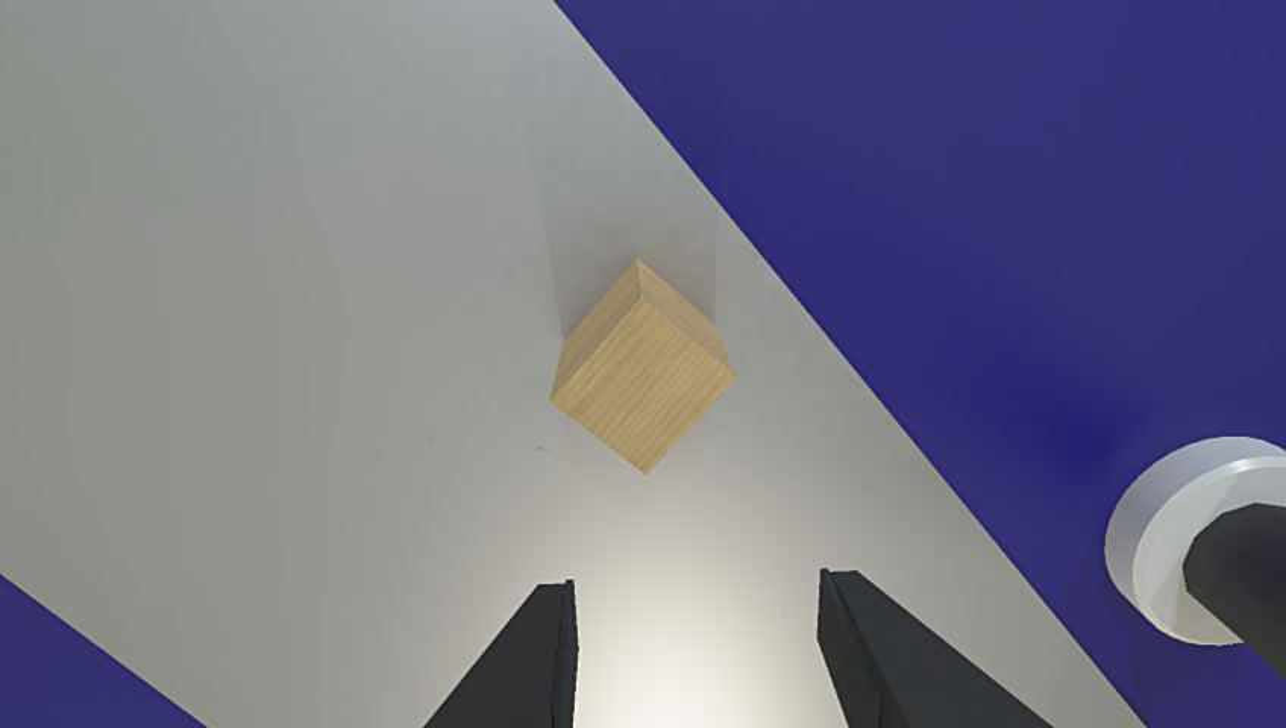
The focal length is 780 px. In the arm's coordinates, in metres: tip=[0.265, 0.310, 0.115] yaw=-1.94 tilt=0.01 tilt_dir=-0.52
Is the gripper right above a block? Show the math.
Block: at (642, 367)
Spot straight below the gripper: (664, 391)
Error right in the picture ≈ -0.006 m
Error up in the picture ≈ 0.008 m
Picture right, in the arm's axes = (cos(yaw), sin(yaw)) = (cos(-1.94), sin(-1.94)) = (-0.361, -0.933)
Picture up, in the arm's axes = (-sin(yaw), cos(yaw)) = (0.933, -0.361)
Move = error right × picture right + error up × picture up = -0.006 × (-0.361, -0.933) + 0.008 × (0.933, -0.361) = (0.010, 0.003) m
Goal = tip + move = (0.265, 0.310) + (0.010, 0.003) = (0.275, 0.313) m
Distance to move = √(0.010² + 0.003²) = 0.010 m
Lined up (within 0.02 m)? 0.010 < 0.02, so yes
